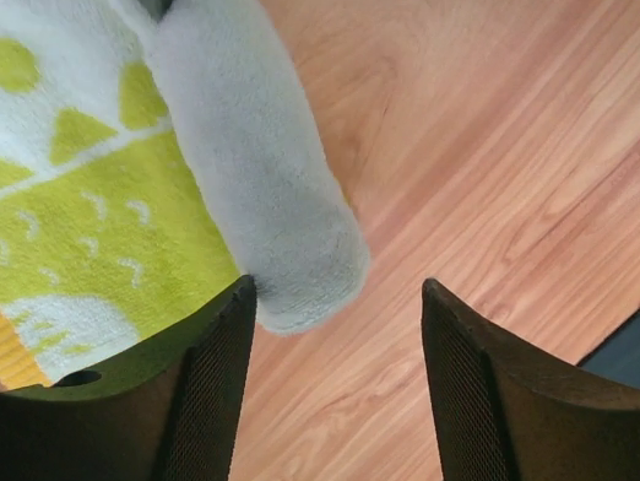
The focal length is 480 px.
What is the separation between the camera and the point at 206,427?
0.098 m

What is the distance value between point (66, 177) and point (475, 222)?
0.490ft

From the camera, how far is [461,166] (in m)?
0.178

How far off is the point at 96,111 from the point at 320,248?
0.083 m

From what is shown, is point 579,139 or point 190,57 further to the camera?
point 579,139

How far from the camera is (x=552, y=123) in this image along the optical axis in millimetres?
172

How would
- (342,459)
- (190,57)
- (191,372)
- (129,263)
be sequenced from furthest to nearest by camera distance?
(342,459) → (129,263) → (190,57) → (191,372)

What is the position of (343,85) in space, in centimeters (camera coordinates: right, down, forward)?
(0.8, -5.3, 16.2)

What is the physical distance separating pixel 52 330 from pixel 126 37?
0.110 meters

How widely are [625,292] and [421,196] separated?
112 millimetres

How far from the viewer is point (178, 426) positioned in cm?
8.2

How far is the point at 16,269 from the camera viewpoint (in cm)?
17.1

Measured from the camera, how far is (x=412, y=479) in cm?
26.3

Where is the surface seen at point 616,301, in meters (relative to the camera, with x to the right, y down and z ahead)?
(0.136, 0.028, 0.213)

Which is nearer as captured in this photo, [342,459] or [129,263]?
[129,263]

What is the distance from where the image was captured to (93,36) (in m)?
0.142

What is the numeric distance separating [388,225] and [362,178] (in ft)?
0.074

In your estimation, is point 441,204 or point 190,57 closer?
point 190,57

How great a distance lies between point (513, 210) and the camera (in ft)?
0.617

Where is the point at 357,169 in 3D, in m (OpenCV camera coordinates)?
(0.014, -0.026, 0.176)

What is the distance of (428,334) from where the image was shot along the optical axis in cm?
13.9

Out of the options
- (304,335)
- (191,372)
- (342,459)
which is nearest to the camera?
(191,372)

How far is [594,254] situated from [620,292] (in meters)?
0.028
